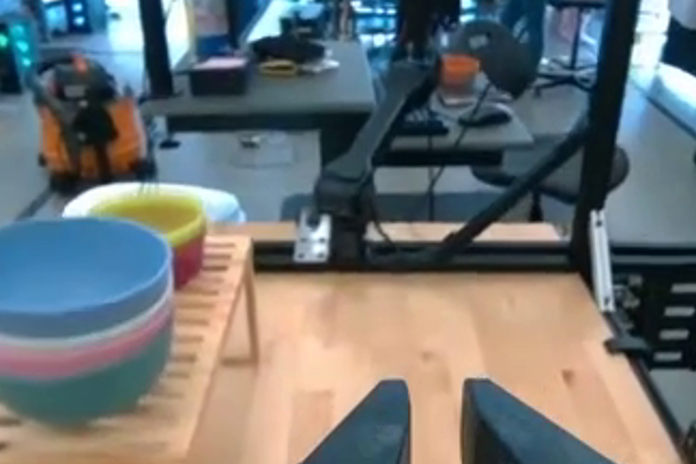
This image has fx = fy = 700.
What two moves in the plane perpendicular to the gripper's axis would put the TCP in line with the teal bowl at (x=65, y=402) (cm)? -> 22.0 to the left, 17.6 down
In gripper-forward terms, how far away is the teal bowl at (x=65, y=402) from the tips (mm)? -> 308
